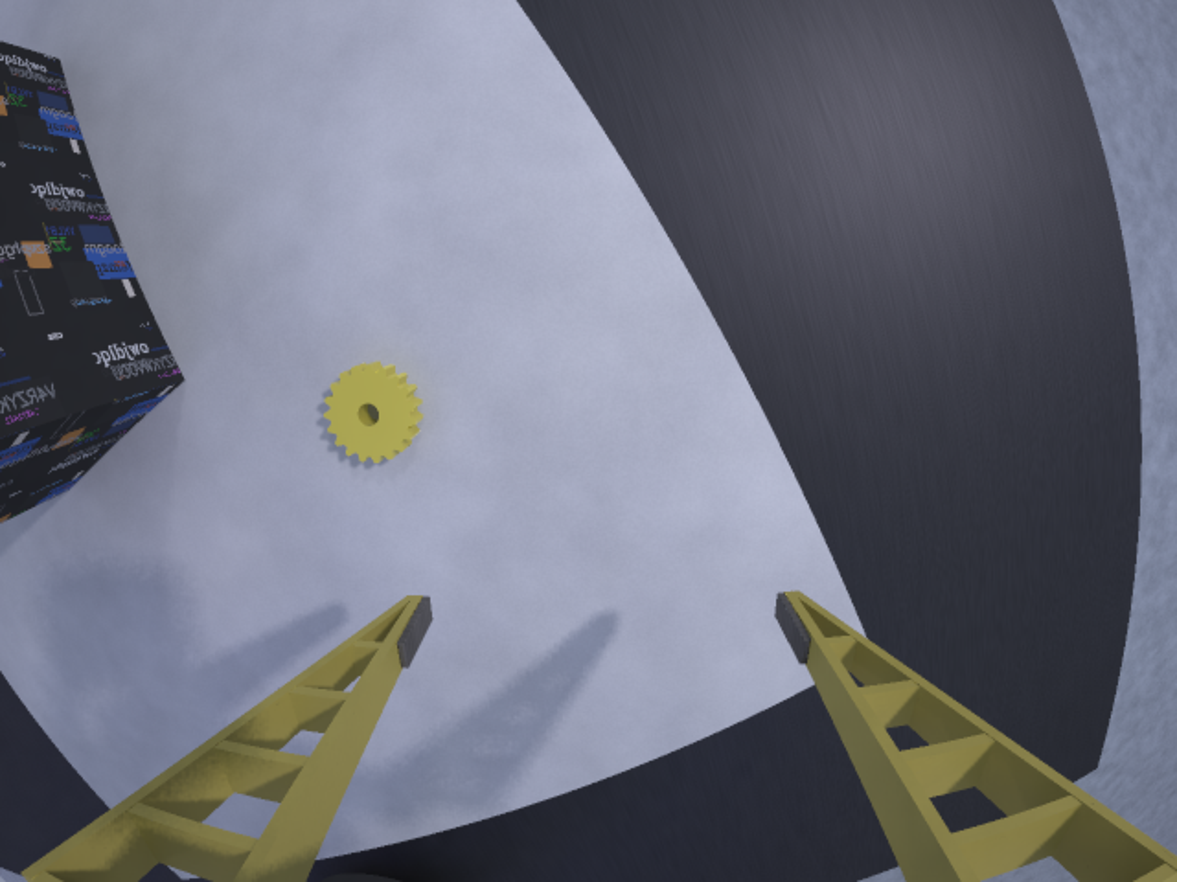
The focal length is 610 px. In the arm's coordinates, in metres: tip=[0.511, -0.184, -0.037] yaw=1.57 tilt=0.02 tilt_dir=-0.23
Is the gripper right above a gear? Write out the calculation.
Gear: at (359, 419)
Going straight down, the gripper lands at: (603, 512)
Error right in the picture ≈ -0.067 m
Error up in the picture ≈ 0.030 m
Picture right, in the arm's axes = (cos(yaw), sin(yaw)) = (cos(1.57), sin(1.57)) = (0.001, 1.000)
Picture up, in the arm's axes = (-sin(yaw), cos(yaw)) = (-1.000, 0.001)
Move = error right * picture right + error up * picture up = -0.067 * (0.001, 1.000) + 0.030 * (-1.000, 0.001) = (-0.030, -0.067) m
Target = tip + move = (0.511, -0.184) + (-0.030, -0.067) = (0.481, -0.251) m
Length of the move = sqrt((-0.030)^2 + (-0.067)^2) = 0.073 m
Lined up (within 0.02 m)? 0.073 >= 0.02, so no
